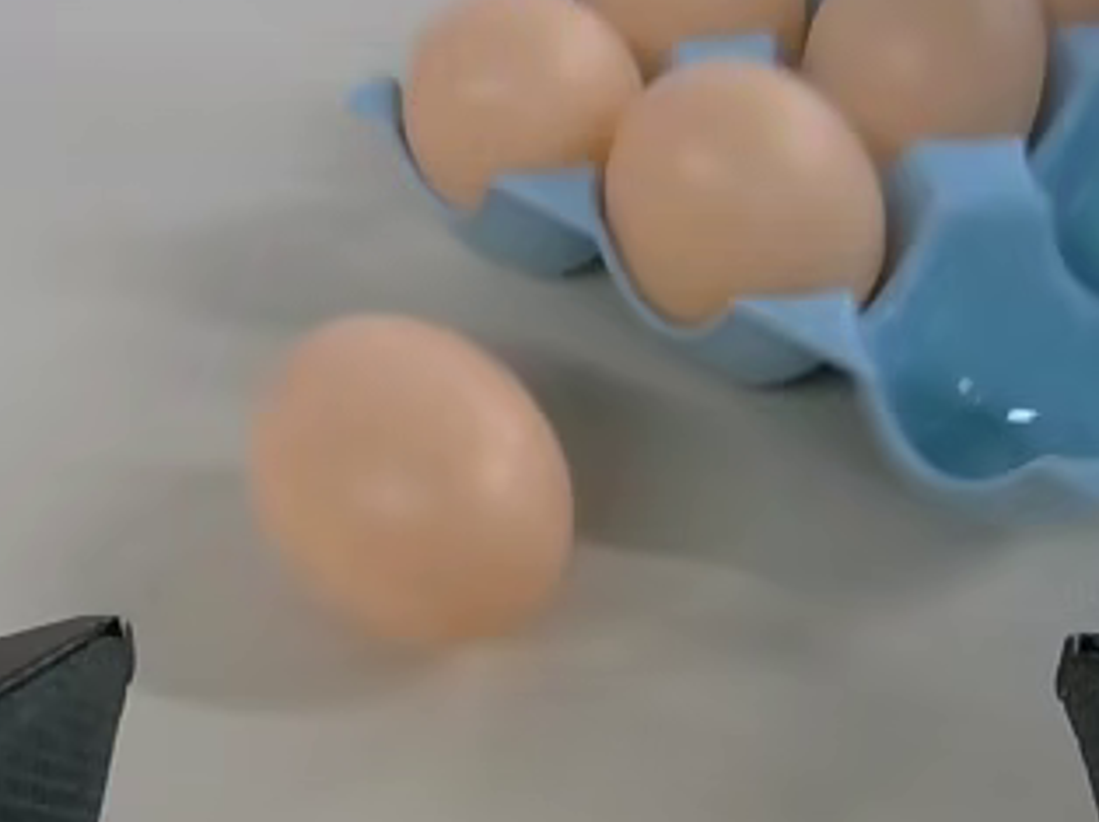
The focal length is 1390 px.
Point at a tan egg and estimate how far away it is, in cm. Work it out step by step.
Location: (740, 187)
Edges: (608, 209), (870, 164)
Size in pixels = sqrt((870 - 608)^2 + (209 - 164)^2) = 266 px
True size: about 3.9 cm
Depth = focal length * true size / size in pixels = 1390 * 3.9 / 266 = 20.4 cm
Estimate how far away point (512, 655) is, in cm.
18.4
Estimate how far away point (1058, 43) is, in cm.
23.3
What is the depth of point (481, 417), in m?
0.17
